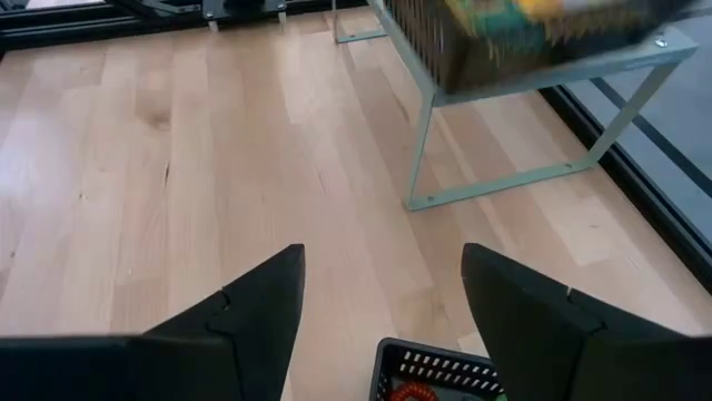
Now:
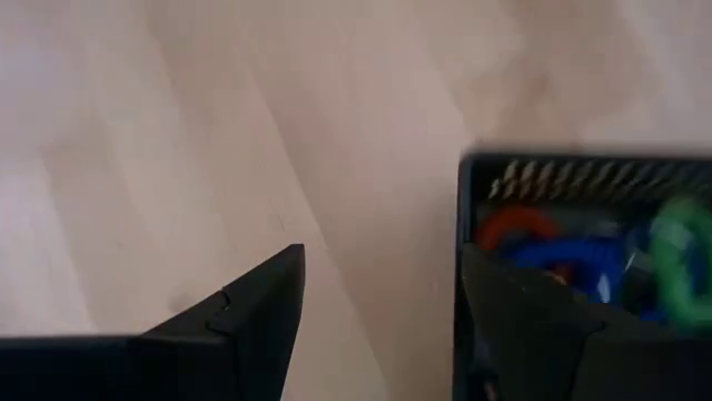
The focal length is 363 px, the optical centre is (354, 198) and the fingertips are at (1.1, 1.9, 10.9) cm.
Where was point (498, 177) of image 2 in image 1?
[404, 358]
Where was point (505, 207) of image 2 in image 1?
[409, 381]
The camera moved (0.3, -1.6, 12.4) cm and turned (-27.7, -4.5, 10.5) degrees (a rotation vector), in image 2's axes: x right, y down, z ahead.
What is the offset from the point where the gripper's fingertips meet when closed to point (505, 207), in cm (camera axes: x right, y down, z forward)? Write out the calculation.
In image 1: (409, 381)
Lens distortion: small
Corrected for the turn = (409, 381) rotated by (27.7, 4.5, -10.5) degrees = (446, 180)
Disparity in x = 446 − 505 = -59 px
Pixels from centre = 446 − 354 = 92 px
Depth = (focal length × move right − pixels from centre × move ahead) ÷ disparity = (363 × 0.3 − 92 × 12.4) ÷ (-59) = (108.9 − 1140.8) ÷ (-59) = -1031.9 ÷ (-59) = 17.5 cm
Right of the camera = (x − centre x) × depth ÷ focal length = (505 − 354) × 17.5 ÷ 363 = 7.3 cm
Down from the camera = (y − centre y) × depth ÷ focal length = (207 − 198) × 17.5 ÷ 363 = 0.4 cm
From the fingertips = (right, down, depth) − fingertips = (7.3, 0.4, 17.5) − (1.1, 1.9, 10.9) = (6.2, -1.5, 6.6) cm
Between the fingers? no
